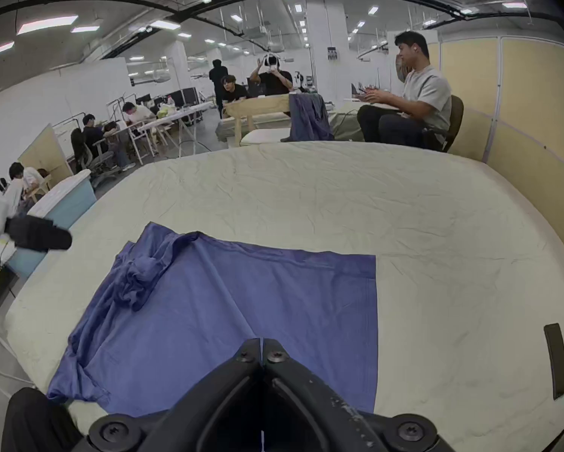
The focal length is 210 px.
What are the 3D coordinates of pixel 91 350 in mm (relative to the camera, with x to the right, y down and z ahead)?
(-338, 214, 231)

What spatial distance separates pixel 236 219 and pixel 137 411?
0.436 metres

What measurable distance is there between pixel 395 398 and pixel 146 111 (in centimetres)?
483.2

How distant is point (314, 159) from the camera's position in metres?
0.765

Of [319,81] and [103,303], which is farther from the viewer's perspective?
[319,81]

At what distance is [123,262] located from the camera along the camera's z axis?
41.0cm

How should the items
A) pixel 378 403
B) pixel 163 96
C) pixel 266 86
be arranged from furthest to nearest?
pixel 163 96 → pixel 266 86 → pixel 378 403

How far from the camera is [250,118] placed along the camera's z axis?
4.761 feet

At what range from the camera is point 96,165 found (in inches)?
100.23

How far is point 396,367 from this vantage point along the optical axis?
213mm

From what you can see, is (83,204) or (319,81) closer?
(83,204)

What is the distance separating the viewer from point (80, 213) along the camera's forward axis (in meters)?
0.694

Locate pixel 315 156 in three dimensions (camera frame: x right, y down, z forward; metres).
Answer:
(0.128, -0.264, 0.791)

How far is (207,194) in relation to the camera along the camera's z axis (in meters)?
0.635

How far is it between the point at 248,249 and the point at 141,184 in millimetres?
731

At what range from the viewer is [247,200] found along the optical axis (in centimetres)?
57.6

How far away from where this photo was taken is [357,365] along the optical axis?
0.225 m

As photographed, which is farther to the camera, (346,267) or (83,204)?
(83,204)

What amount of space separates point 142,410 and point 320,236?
426 millimetres

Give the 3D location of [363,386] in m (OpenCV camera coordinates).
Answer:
(0.105, 0.192, 0.201)

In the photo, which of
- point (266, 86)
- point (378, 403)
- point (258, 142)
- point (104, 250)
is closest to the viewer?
point (378, 403)

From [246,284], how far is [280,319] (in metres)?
0.090

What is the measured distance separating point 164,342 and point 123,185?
95.7 cm
